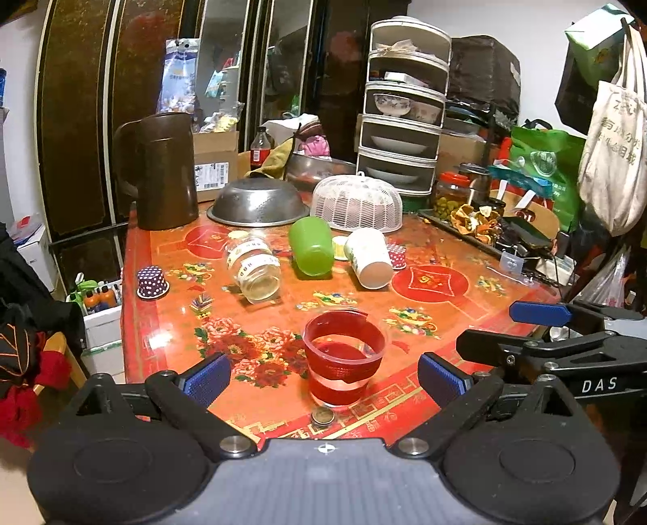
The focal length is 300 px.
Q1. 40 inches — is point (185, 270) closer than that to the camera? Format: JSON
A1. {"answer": true}

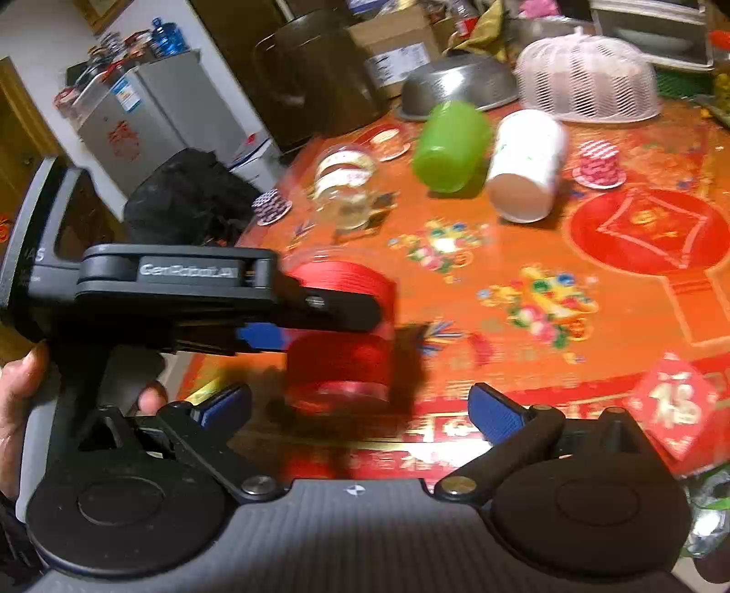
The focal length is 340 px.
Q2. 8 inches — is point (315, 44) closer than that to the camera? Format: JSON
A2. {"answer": false}

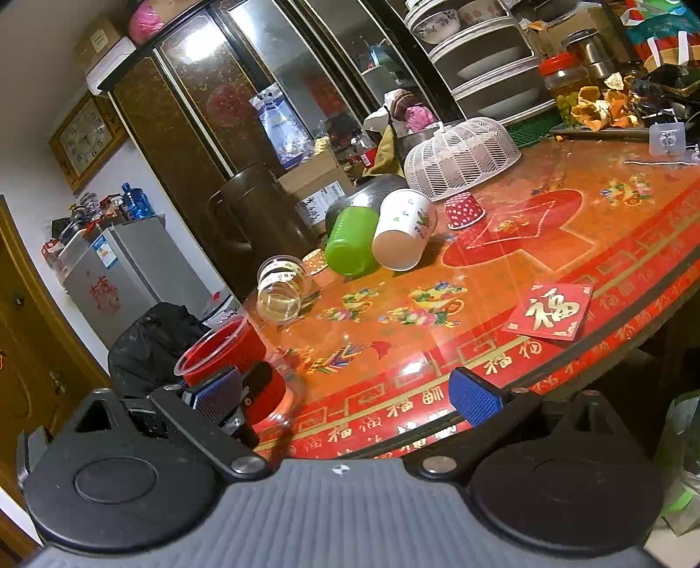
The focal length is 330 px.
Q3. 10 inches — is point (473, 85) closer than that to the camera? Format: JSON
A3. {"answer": false}

